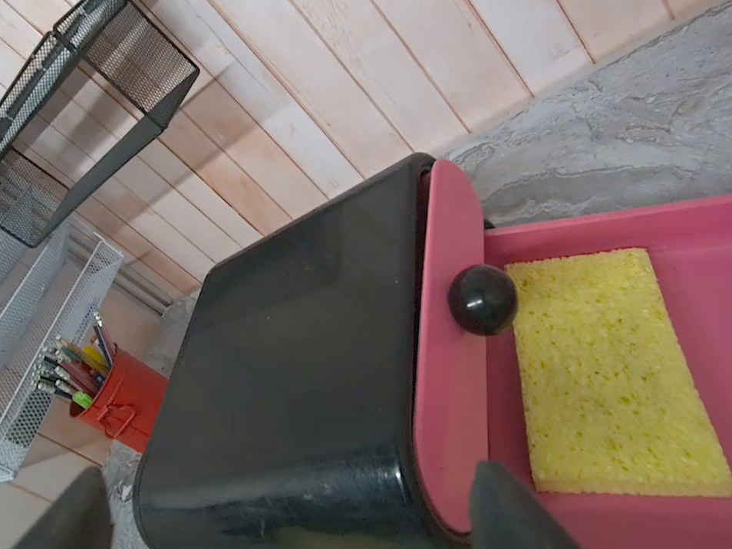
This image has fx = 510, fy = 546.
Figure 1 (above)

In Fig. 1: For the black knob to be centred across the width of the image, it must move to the left.
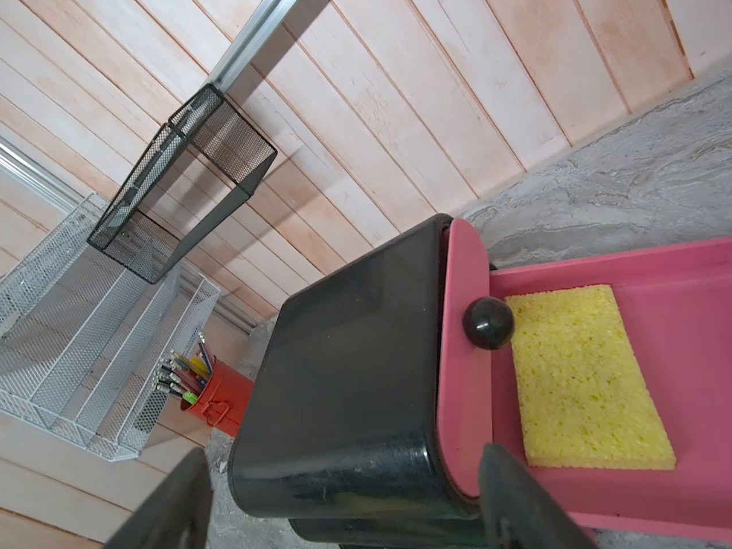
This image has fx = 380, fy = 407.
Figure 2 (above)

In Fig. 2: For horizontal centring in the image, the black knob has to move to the left.
